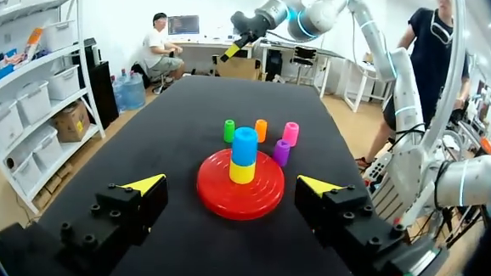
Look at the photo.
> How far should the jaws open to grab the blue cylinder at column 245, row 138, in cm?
3.9 cm
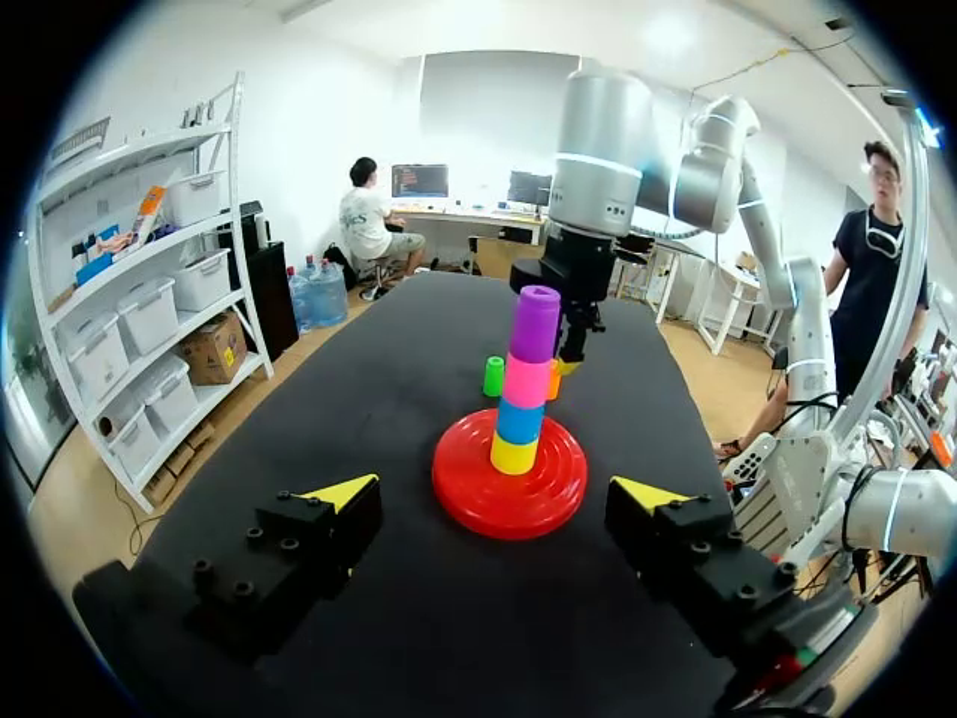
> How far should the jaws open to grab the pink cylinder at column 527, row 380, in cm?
3.8 cm
